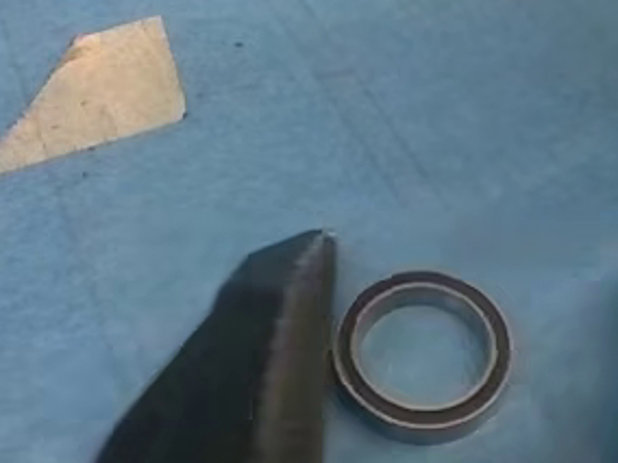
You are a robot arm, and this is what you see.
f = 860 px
**Question:** camera-to-point at x=318, y=46 minus camera-to-point at x=199, y=227? Tell me briefly.
**Answer:** Around 2.3 cm, I think.

**Question:** camera-to-point at x=218, y=96 minus camera-to-point at x=5, y=409? Tell me briefly.
**Answer:** Around 3.2 cm, I think.

**Question:** i need the depth for the point at x=564, y=438
Tell me briefly.
**Answer:** Depth: 9.6 cm.

**Question:** Work out whether the point at x=366, y=442 or the point at x=421, y=190 is the more distant one. Tell me briefly.
**Answer:** It's the point at x=421, y=190.

**Question:** Any idea how far the point at x=218, y=96 is from the point at x=366, y=442? Tell me briefly.
**Answer:** Just about 6.2 cm.

